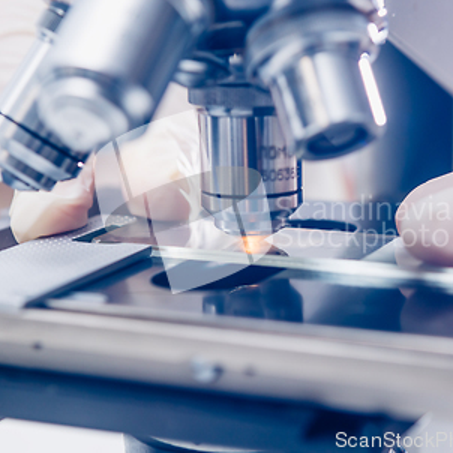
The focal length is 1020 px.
Q: What's the range from the camera to the white latex glove at column 140, row 177?
a. 53 centimeters
b. 26 centimeters
A: b
